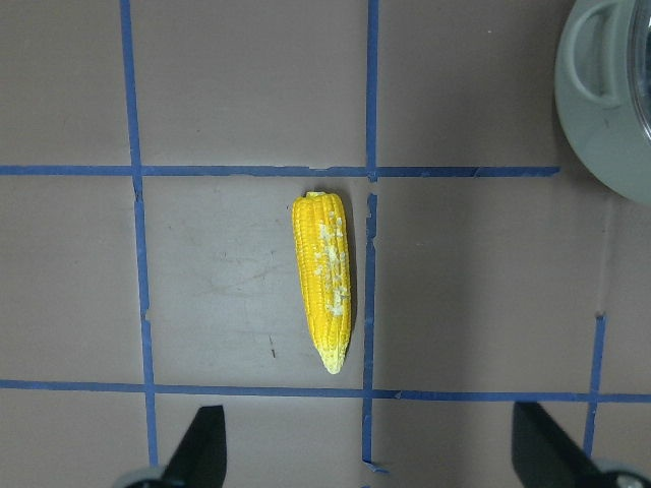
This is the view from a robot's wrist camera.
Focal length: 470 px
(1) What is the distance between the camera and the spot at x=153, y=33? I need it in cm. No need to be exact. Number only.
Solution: 46
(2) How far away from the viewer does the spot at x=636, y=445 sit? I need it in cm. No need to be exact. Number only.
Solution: 51
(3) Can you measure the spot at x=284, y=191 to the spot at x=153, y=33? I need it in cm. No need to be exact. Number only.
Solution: 20
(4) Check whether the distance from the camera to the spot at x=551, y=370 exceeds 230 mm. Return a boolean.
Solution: True
